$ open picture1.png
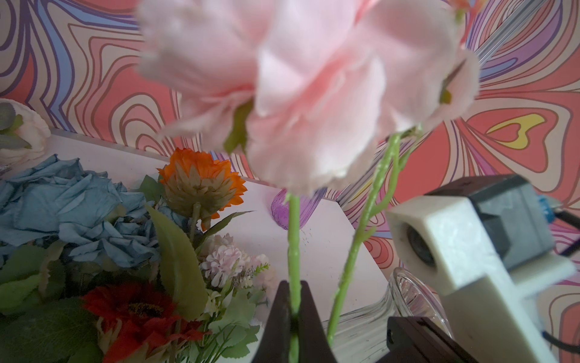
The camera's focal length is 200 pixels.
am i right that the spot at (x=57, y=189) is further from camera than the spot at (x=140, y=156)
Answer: nope
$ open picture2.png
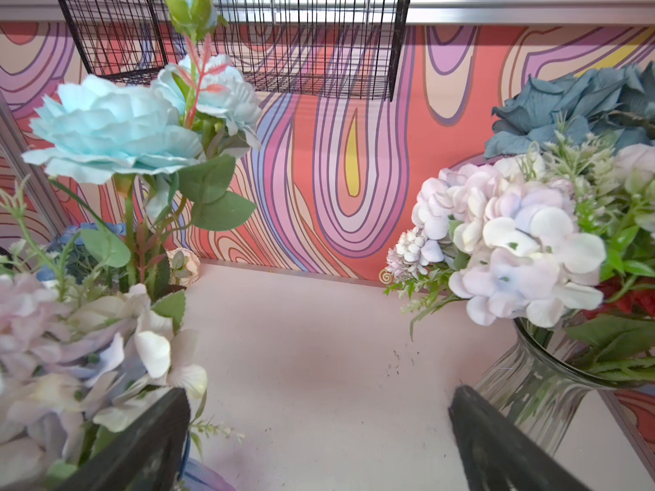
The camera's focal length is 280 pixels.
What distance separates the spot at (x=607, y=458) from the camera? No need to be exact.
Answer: I'd estimate 36 centimeters.
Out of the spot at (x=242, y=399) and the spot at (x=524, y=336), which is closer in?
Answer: I'd say the spot at (x=524, y=336).
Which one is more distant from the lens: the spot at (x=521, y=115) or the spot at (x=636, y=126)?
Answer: The spot at (x=521, y=115), I'd say.
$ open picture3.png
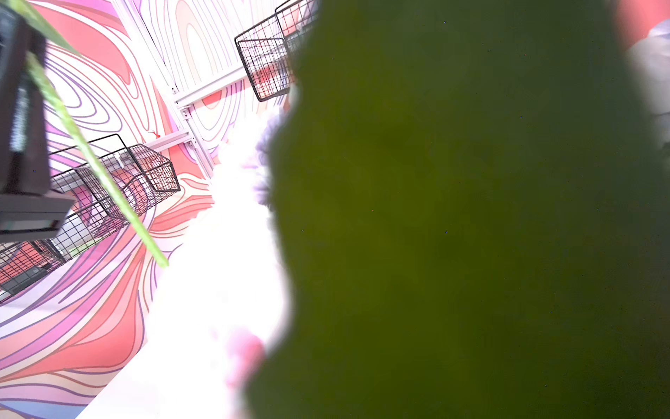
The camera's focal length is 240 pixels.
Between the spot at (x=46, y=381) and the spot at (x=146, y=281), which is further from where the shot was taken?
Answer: It's the spot at (x=146, y=281).
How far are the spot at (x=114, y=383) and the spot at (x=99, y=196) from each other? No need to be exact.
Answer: Approximately 38 centimeters.
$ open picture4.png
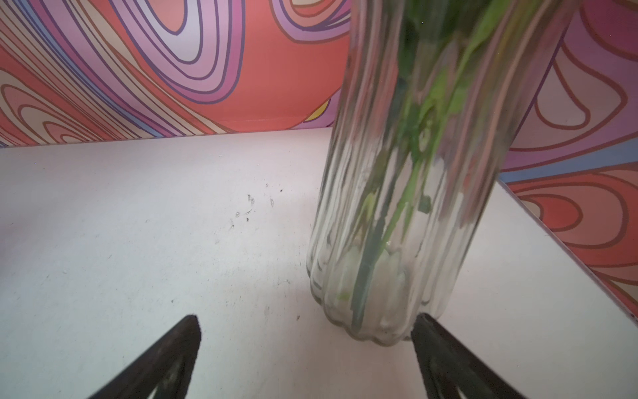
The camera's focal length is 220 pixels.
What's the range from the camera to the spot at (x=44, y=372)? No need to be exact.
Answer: Roughly 16 centimeters from the viewpoint.
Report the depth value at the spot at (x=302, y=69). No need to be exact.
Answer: Close to 36 centimeters.
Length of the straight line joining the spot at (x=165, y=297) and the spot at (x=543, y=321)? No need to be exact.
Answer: Looks like 30 centimeters.
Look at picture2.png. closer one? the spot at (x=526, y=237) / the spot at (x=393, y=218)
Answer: The spot at (x=526, y=237) sits closer.
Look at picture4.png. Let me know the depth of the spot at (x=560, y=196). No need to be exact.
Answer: It's roughly 26 centimeters from the lens.
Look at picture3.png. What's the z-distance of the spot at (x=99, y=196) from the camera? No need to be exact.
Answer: 51 centimeters from the camera.
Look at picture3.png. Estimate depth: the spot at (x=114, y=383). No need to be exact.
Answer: That's 47 centimeters.
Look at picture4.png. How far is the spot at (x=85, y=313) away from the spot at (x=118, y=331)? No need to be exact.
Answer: Roughly 4 centimeters in a straight line.
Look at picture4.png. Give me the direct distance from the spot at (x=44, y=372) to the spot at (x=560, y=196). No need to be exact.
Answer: It comes to 51 centimeters.
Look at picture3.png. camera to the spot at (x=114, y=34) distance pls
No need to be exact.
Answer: Estimated at 57 centimeters.
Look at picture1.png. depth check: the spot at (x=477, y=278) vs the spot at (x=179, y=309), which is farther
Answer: The spot at (x=179, y=309) is deeper.
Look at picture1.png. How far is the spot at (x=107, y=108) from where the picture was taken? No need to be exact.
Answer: Roughly 38 centimeters from the viewpoint.
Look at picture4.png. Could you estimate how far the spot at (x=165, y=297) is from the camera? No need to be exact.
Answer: Maybe 19 centimeters.
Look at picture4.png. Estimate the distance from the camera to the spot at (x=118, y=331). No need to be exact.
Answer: Its depth is about 17 centimeters.
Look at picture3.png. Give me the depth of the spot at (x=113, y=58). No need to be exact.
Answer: That's 57 centimeters.
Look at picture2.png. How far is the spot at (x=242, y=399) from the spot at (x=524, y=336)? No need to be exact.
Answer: Somewhere around 37 centimeters.
